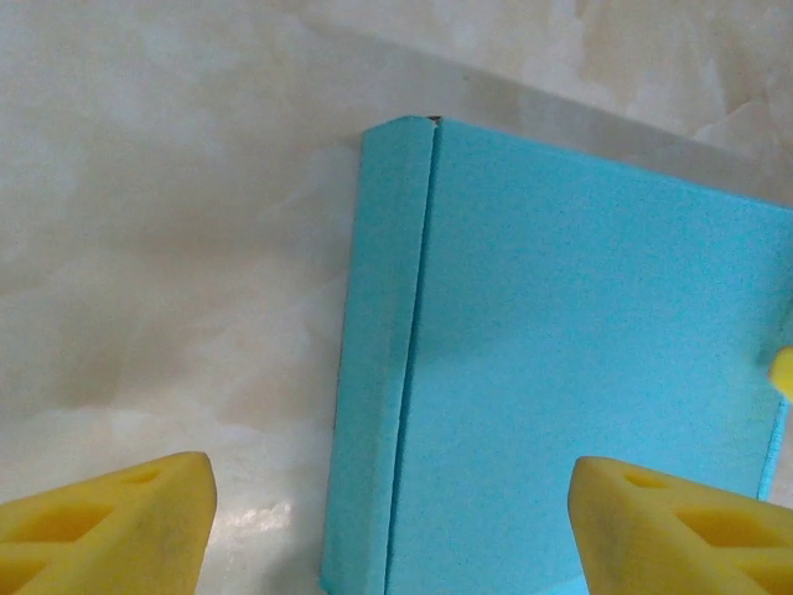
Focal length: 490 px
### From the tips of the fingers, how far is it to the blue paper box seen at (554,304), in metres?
0.065 metres.

